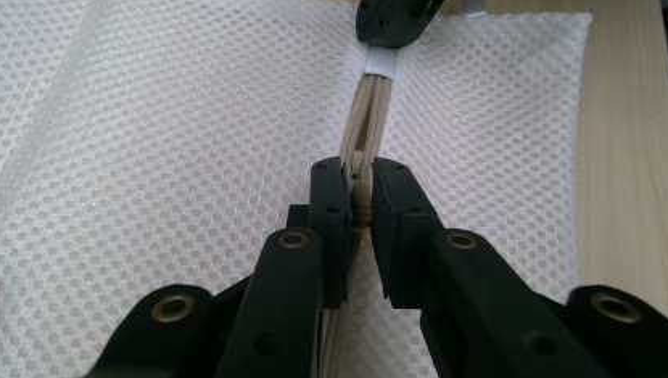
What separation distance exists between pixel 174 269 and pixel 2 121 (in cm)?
8.7

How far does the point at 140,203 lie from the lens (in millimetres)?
118

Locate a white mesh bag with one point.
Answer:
(177, 156)

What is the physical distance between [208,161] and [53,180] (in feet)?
0.17

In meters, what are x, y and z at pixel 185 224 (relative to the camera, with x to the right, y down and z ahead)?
(-0.050, 0.012, 0.116)

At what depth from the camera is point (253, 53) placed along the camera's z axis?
14.4cm

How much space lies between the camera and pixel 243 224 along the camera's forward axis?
0.12 m

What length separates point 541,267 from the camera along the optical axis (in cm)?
11.9

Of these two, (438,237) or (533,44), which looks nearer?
(438,237)

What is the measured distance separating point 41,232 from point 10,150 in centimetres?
3.5

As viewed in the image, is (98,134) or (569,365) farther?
(98,134)

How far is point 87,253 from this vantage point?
11.1 cm

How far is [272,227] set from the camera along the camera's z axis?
117 mm

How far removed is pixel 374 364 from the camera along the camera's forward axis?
0.10m

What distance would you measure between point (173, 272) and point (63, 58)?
0.327 ft

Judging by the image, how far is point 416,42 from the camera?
0.15m

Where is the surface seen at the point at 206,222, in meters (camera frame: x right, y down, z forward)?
(-0.043, 0.011, 0.117)
